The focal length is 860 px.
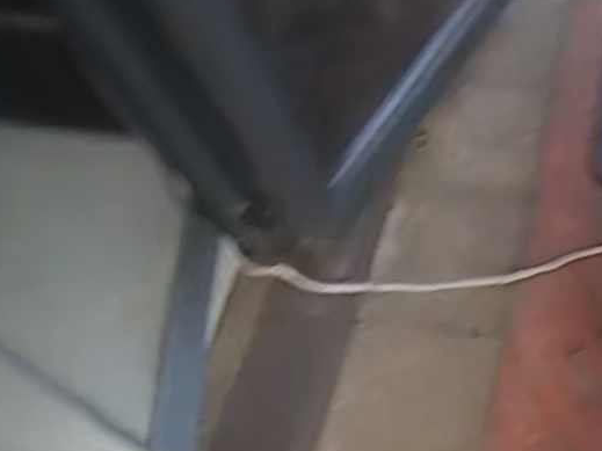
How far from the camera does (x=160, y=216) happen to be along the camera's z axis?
5.205ft

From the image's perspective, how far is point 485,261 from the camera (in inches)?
65.77

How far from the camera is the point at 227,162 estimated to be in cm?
143.3

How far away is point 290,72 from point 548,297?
30.51 inches

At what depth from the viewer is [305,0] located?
1.902m

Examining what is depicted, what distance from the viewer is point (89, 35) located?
1.247m

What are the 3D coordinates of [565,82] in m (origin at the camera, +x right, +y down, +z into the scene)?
(0.566, -0.309, 1.791)

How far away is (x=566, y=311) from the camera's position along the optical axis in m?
1.515

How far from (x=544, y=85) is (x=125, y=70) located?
0.953 metres

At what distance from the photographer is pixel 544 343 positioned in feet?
4.951

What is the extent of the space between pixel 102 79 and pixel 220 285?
0.488 meters

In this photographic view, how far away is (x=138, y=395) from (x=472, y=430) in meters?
0.550

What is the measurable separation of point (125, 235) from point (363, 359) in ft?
1.514

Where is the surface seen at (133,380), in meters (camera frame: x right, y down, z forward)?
(-0.242, 0.239, 1.494)

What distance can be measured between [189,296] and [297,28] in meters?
0.658

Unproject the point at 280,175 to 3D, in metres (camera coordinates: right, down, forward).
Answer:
(-0.026, -0.082, 1.454)

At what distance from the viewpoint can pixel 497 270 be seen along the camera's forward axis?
1652mm

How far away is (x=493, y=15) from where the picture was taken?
5.937ft
